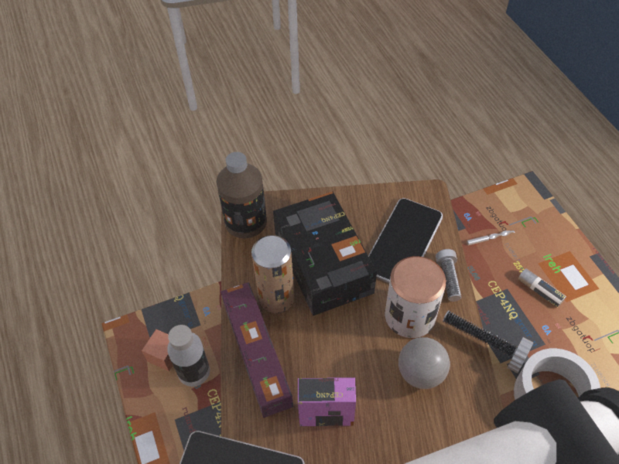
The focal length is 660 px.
Find the distance between the box located at (326, 401) and the camera. Measure in meters. The distance from the camera to the box located at (326, 401) is 0.817m.
What depth would a depth sensor at the camera report for the phone located at (404, 236) (meters)? The distance between the lens and the phone located at (404, 236) is 1.054m.
Depth check: is point (610, 89) in front of the battery located at (542, 288) from the camera's point of view? (Y/N) N
Answer this for the image: point (194, 27) closer to the camera than the can located at (273, 273)? (Y/N) N
What's the depth to point (490, 271) (meters)? Point (490, 271) is at a depth of 1.024m.
What is the direct line distance between the battery located at (542, 288) and the can located at (273, 273) (meters)? As the crow flies, the battery located at (542, 288) to the can located at (273, 273) is 0.404m.
